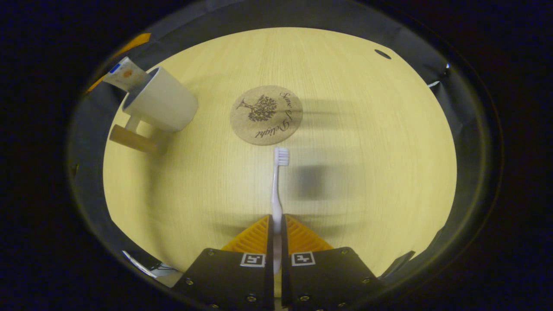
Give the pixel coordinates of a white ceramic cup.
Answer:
(162,104)

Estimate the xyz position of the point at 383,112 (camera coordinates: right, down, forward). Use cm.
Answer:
(15.6, -7.8, 14.9)

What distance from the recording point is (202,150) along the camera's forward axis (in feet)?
0.54

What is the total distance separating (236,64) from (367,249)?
394mm

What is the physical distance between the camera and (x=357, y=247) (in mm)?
124

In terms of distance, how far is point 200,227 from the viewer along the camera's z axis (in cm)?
14.7

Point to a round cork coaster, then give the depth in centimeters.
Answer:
(266, 114), 15.9 centimeters

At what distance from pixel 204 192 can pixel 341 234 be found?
0.18 metres

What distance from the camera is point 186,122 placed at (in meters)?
0.17

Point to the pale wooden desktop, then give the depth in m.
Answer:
(367, 129), 0.148 m

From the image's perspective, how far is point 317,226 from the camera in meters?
0.14

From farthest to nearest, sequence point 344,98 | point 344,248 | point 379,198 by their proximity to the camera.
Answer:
point 344,98, point 379,198, point 344,248

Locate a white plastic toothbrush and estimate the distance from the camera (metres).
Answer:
(276,189), 0.147 metres

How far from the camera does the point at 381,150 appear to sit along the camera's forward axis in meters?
0.14

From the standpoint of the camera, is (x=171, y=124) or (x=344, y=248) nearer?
(x=344, y=248)

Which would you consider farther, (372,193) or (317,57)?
(317,57)

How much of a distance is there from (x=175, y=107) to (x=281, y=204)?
7.47 inches

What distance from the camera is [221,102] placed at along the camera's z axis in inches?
6.89

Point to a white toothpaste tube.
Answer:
(124,75)

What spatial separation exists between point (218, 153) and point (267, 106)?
0.09 metres

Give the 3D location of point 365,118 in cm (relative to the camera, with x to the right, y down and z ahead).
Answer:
(11.8, -6.2, 15.1)

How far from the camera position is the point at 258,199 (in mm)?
148
